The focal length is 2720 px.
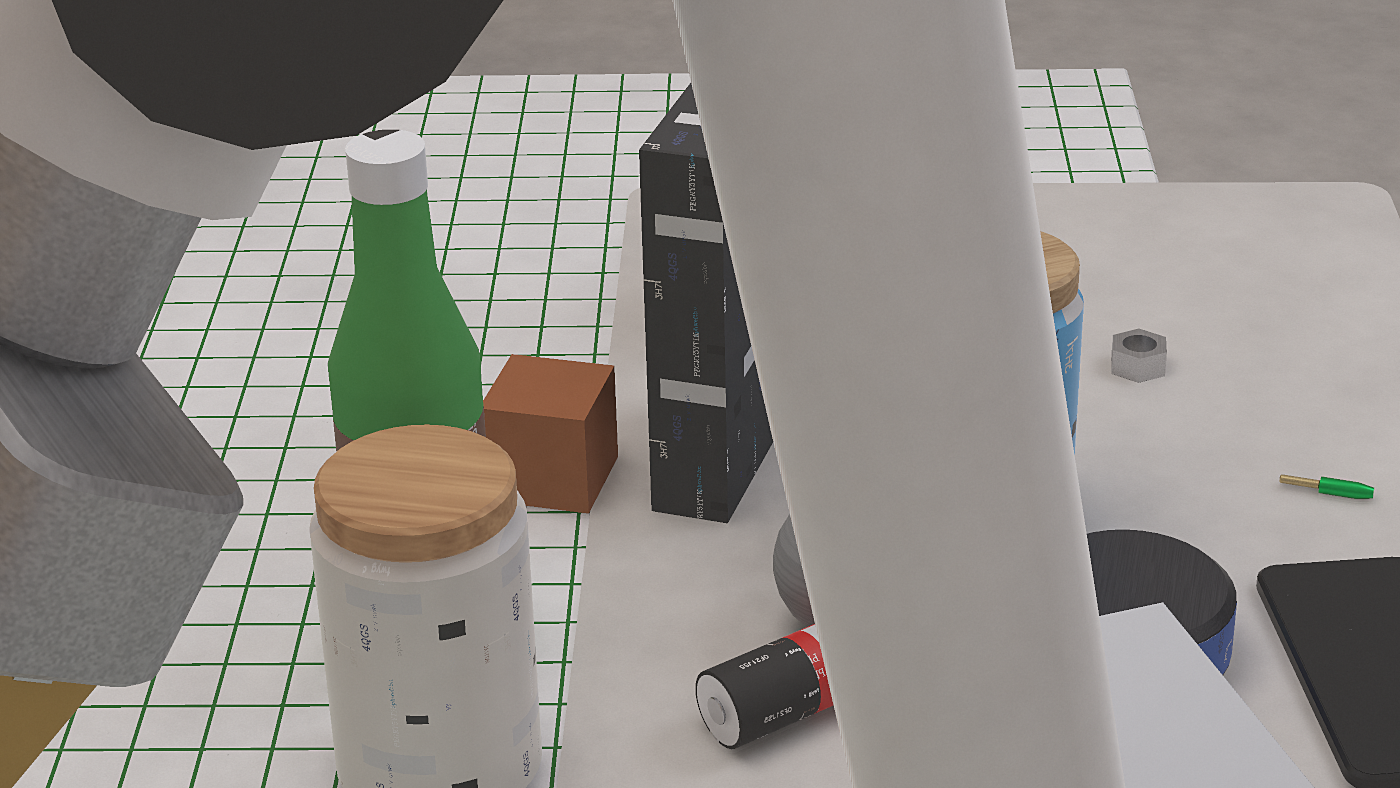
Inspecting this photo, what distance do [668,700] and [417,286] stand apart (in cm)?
20.1

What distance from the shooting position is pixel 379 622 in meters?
0.990

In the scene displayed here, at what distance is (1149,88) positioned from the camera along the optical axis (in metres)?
3.038

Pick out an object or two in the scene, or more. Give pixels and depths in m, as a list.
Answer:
- jar [426, 612]: 0.986 m
- battery [764, 689]: 1.065 m

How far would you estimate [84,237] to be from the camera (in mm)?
564

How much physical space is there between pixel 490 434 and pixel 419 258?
19.1 centimetres

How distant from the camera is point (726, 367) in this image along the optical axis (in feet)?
3.856

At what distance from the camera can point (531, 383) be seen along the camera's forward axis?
1.228 metres

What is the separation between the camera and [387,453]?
3.333 feet

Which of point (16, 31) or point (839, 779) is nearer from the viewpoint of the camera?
point (16, 31)

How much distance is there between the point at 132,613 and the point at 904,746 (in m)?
0.218

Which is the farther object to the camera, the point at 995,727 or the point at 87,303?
the point at 995,727

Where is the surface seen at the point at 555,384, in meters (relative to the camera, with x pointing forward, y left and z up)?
(1.227, 0.065, 0.004)

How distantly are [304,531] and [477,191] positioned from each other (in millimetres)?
340

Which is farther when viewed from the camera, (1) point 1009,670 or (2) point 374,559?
(2) point 374,559

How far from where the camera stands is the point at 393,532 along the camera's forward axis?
97.3 cm

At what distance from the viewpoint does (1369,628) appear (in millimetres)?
1125

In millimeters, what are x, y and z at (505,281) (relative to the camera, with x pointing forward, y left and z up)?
(1417, 101, 59)
